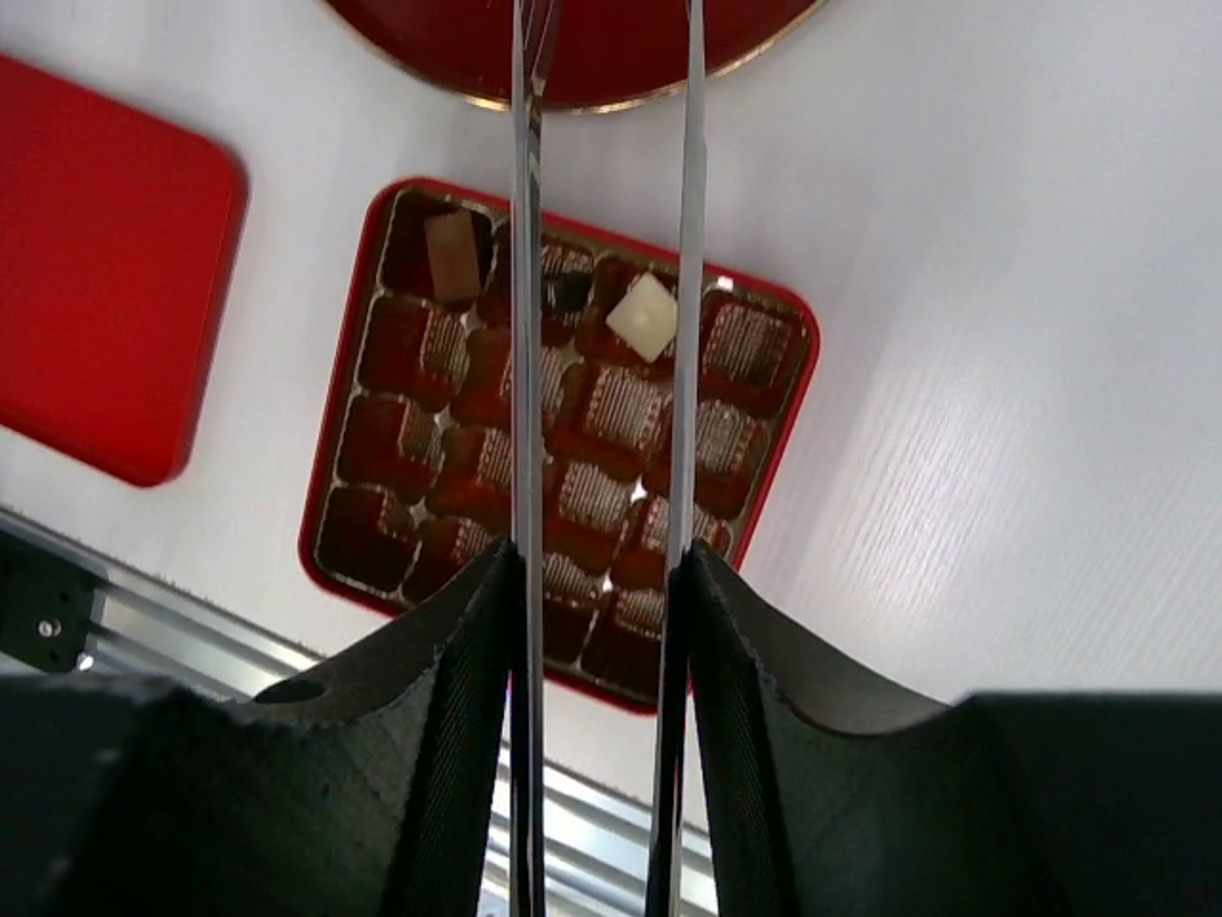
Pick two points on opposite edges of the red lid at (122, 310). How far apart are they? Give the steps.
True size: about 18.8 cm
Edge pixels: (122, 106), (122, 476)
Size in the image = 476 - 106 = 370 px
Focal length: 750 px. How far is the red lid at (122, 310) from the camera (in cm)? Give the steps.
Distance from the camera = focal length * true size / size in the image = 750 * 18.8 / 370 = 38.1 cm
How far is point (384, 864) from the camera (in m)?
0.063
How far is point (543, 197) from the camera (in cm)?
33.3
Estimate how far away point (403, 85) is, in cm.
33.5
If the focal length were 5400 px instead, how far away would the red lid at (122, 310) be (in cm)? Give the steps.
Distance from the camera = focal length * true size / size in the image = 5400 * 18.8 / 370 = 274.4 cm
